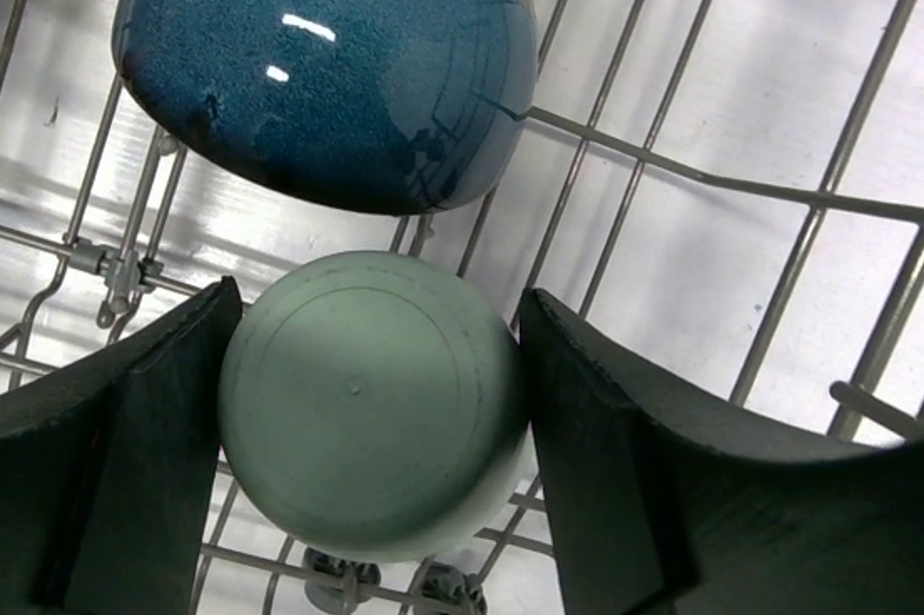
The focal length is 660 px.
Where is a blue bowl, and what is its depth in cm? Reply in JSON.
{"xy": [328, 17], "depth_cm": 14.1}
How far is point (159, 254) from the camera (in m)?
0.282
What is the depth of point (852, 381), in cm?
17.2
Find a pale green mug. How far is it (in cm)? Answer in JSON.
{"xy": [371, 401], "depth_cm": 11.6}
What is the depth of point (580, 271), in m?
0.300
